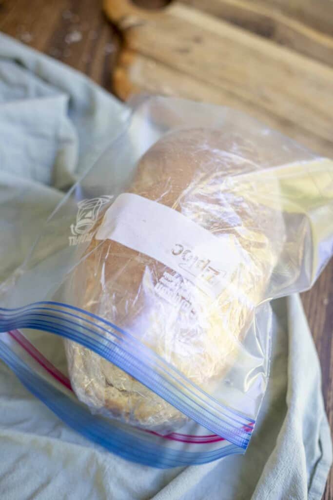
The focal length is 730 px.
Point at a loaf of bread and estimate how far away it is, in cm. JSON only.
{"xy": [138, 276], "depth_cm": 46.1}
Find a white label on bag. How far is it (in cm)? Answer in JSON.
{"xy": [171, 241], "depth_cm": 47.1}
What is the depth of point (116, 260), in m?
0.47
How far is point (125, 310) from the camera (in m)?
0.46
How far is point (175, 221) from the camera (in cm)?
48.3
